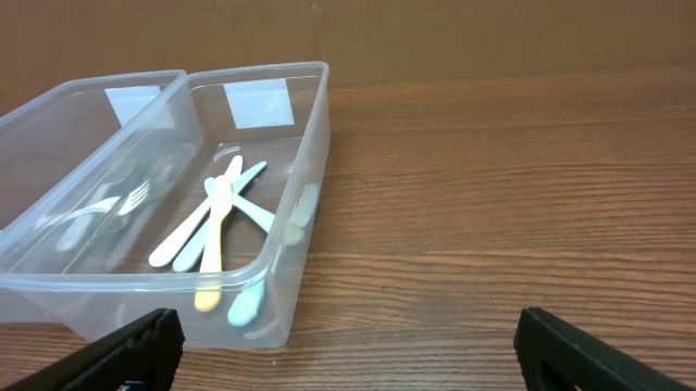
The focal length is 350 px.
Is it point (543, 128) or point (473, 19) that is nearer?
point (543, 128)

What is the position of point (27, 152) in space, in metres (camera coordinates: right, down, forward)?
(-0.366, -0.048, 0.403)

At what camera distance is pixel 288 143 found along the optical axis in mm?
473

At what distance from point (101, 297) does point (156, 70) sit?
0.544 meters

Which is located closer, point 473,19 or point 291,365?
point 291,365

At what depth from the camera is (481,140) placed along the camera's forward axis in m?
0.426

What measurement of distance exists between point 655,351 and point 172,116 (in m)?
0.468

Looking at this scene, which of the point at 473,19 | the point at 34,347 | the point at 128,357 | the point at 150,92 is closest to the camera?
the point at 128,357

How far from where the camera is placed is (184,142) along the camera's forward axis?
434mm

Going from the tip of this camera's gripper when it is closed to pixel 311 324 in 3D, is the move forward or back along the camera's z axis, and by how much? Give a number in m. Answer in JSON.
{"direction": "forward", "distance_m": 0.171}

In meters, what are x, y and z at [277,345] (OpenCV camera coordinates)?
(-0.047, 0.107, 0.248)

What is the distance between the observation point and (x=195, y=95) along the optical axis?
1.468 ft

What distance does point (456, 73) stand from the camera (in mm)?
580

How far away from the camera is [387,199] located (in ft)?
1.201

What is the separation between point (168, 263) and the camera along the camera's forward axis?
332mm

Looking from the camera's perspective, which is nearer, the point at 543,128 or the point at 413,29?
the point at 543,128

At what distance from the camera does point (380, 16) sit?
1.757ft

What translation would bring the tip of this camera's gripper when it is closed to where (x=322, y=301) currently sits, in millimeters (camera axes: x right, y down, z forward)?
(-18, 50, 186)

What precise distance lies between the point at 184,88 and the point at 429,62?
37.4 centimetres

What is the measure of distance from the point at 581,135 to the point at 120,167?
488 millimetres

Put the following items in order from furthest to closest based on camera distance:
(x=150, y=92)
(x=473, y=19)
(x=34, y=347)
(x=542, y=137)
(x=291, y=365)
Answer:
(x=473, y=19) > (x=150, y=92) > (x=542, y=137) > (x=34, y=347) > (x=291, y=365)

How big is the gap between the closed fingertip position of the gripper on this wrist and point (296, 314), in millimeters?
192

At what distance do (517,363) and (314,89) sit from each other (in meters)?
0.349

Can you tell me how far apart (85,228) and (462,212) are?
1.060 ft

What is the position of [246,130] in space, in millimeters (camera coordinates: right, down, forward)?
(-135, -87, 484)

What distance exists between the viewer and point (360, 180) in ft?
1.295

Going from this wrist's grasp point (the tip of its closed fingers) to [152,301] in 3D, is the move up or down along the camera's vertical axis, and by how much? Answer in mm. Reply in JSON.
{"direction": "down", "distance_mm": 26}
